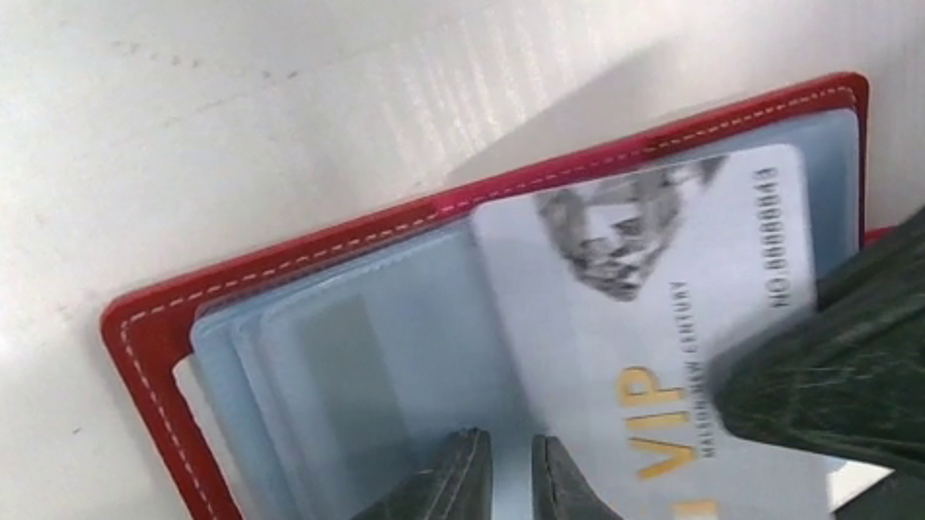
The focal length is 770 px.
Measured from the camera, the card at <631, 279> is five inches away.
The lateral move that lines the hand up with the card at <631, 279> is one inch to the right.
